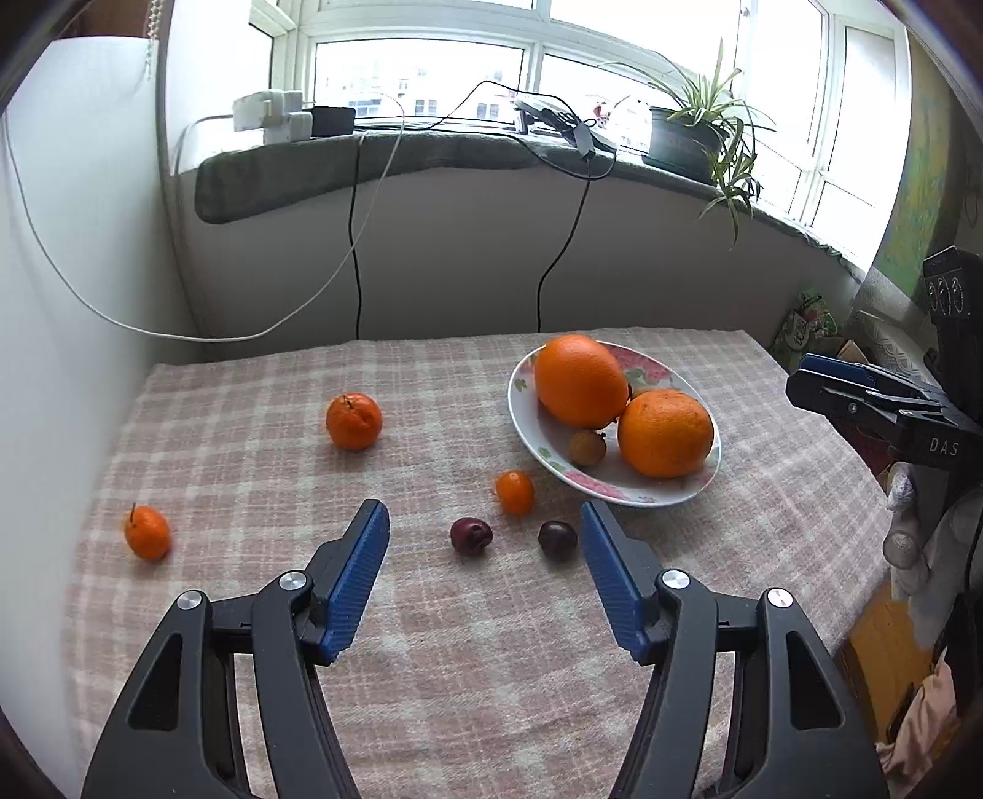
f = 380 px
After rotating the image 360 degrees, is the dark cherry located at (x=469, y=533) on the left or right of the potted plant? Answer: left
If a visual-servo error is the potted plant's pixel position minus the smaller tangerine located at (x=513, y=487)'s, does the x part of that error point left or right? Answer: right
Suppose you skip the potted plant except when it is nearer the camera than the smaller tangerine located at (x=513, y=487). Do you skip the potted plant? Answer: yes
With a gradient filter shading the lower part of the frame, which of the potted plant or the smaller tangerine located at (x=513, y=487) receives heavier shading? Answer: the smaller tangerine
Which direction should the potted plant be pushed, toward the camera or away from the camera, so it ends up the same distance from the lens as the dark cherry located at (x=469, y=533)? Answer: toward the camera
